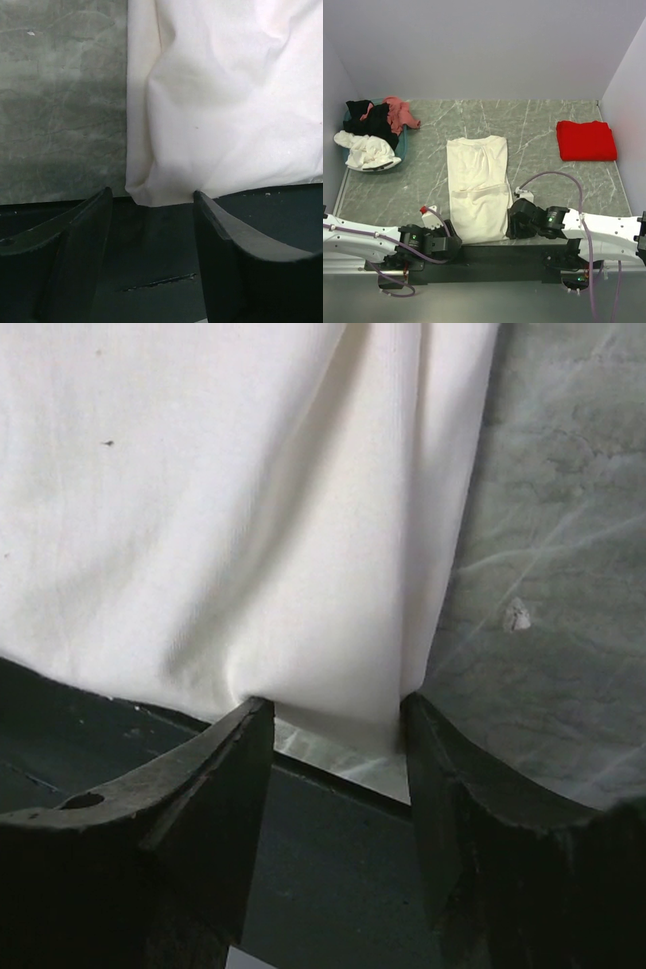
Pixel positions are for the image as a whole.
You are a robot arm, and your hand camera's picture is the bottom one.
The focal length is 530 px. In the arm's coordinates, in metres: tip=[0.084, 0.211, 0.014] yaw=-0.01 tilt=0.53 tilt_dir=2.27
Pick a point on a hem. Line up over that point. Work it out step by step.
Hem: pixel (333, 687)
Where the gripper would land: (337, 708)
Gap right in the picture ≈ 0.000 m
Gap up in the picture ≈ 0.009 m
Picture right, in the arm's axes = (cos(yaw), sin(yaw)) = (cos(-0.01), sin(-0.01)) = (1.000, -0.010)
Picture up, in the arm's axes = (-sin(yaw), cos(yaw)) = (0.010, 1.000)
Move = gap right × picture right + gap up × picture up = 0.000 × (1.000, -0.010) + 0.009 × (0.010, 1.000) = (0.000, 0.009) m
Target = tip + move = (0.084, 0.211) + (0.000, 0.009) = (0.084, 0.220) m
Length of the move = √(0.000² + 0.009²) = 0.009 m
Lined up to begin with (within 0.02 m)? 0.009 < 0.02, so yes
